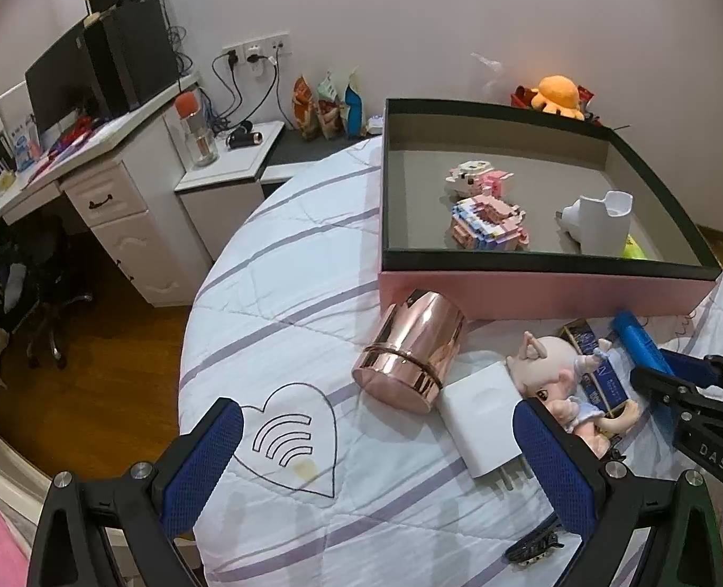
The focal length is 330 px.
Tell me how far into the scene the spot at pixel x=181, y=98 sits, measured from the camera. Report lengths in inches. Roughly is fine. 29 inches.
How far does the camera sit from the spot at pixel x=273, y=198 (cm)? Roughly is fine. 31 centimetres.
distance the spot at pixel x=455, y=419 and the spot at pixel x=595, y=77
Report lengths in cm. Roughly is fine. 138 centimetres.
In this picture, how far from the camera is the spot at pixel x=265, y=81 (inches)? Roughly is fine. 38 inches.
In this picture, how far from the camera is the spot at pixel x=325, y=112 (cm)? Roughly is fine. 96 centimetres.
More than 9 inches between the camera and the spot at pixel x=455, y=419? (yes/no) No.
